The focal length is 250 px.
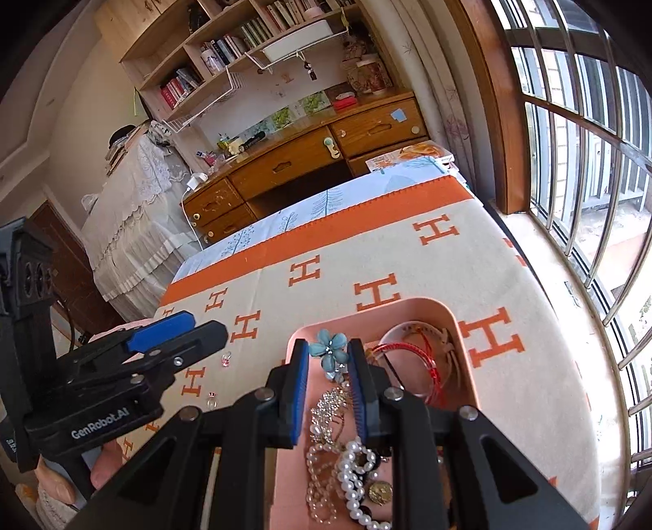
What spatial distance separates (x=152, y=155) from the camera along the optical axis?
0.997 meters

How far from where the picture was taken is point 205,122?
120.3 cm

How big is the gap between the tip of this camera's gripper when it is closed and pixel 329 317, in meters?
0.130

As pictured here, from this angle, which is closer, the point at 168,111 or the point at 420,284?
the point at 420,284

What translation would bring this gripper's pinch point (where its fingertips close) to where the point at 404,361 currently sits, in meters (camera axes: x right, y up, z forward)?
(0.056, -0.022, 0.040)

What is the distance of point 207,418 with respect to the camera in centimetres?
6.7

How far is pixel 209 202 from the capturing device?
3.492 feet

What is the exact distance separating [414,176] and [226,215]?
99.0 centimetres

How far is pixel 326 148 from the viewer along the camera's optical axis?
2.813 ft

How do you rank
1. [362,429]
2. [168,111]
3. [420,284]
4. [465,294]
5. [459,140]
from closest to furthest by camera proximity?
[362,429] → [465,294] → [420,284] → [459,140] → [168,111]

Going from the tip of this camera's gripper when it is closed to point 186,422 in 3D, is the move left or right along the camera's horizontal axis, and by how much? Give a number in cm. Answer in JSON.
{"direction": "left", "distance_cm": 4.5}

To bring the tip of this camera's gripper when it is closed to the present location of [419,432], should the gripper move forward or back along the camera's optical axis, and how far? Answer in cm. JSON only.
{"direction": "back", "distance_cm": 7.3}

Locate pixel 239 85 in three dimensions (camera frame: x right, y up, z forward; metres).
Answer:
(-0.485, 1.079, 1.003)

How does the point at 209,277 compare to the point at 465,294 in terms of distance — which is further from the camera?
the point at 209,277

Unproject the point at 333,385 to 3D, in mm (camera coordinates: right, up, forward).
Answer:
(6, -89, 201)

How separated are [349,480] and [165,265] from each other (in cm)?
152.9

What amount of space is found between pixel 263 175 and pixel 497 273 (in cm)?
98.7

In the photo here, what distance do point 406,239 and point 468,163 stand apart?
2.582 feet

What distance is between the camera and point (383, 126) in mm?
767

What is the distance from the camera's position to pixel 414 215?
0.305 m

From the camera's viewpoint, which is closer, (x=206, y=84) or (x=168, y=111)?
(x=206, y=84)

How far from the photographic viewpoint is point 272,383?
0.292 ft

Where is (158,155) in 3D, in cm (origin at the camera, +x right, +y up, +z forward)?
(-93.4, 69.4, 101.7)

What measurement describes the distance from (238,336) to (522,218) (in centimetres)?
87.6

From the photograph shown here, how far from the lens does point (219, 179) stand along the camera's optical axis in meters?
0.981

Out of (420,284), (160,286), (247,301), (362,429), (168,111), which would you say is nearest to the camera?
(362,429)

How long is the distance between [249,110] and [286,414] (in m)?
1.586
